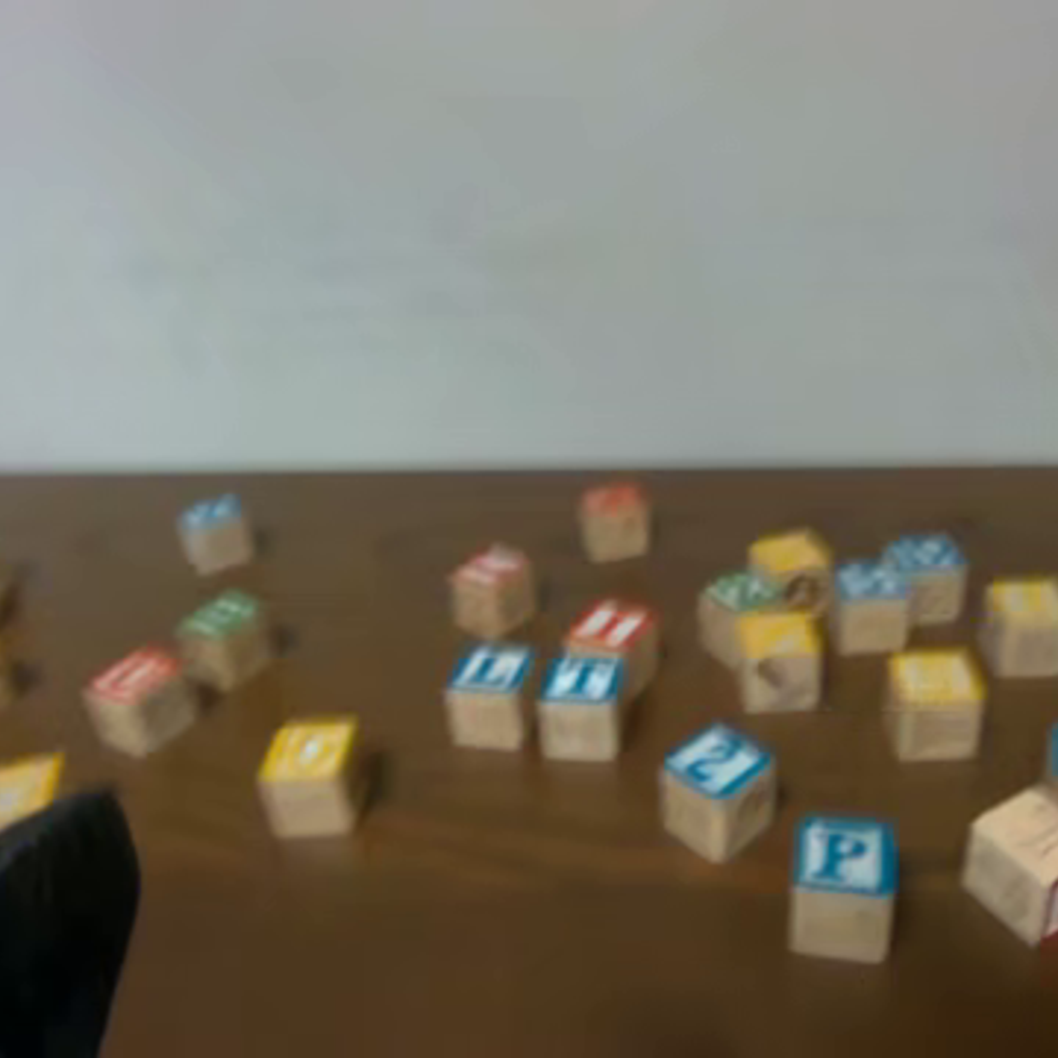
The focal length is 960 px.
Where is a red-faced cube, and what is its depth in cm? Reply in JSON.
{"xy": [612, 633], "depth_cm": 41.7}
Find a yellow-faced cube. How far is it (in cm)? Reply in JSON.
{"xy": [933, 703], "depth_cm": 36.1}
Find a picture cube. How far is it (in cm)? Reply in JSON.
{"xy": [1033, 841], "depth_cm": 29.5}
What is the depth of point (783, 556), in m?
0.460
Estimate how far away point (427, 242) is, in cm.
59.2
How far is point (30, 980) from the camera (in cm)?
7.6
